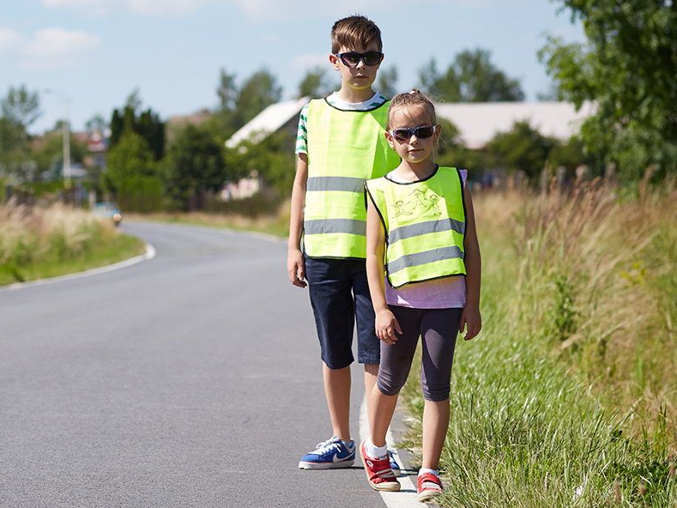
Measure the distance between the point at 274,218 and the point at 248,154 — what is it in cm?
1849

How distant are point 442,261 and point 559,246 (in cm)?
476

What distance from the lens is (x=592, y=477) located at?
391cm

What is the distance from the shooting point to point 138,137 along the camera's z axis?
77.1 m

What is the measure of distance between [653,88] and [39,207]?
17.6 metres

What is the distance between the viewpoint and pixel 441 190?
162 inches

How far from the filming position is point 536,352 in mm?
6919

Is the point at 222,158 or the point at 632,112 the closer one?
the point at 632,112

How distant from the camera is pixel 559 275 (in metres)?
8.05

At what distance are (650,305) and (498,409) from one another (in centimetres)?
348

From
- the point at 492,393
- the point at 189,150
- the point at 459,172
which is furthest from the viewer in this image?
the point at 189,150

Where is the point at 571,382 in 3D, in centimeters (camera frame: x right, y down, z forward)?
(140, 77, 605)

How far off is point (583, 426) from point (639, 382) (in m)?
2.30

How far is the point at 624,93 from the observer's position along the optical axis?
27.8 metres

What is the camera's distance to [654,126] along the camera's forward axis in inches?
1089

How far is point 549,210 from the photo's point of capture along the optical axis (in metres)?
9.34

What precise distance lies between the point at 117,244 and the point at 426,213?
27403mm

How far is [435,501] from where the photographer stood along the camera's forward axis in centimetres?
420

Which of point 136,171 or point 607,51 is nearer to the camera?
point 607,51

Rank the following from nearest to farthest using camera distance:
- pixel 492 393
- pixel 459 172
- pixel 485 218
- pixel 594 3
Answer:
1. pixel 459 172
2. pixel 492 393
3. pixel 485 218
4. pixel 594 3

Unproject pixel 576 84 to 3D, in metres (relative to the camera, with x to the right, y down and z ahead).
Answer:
(6.97, -4.99, 29.14)

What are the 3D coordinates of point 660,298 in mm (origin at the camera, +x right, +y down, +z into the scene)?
(2519, 342, 7882)

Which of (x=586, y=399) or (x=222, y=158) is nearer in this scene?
(x=586, y=399)
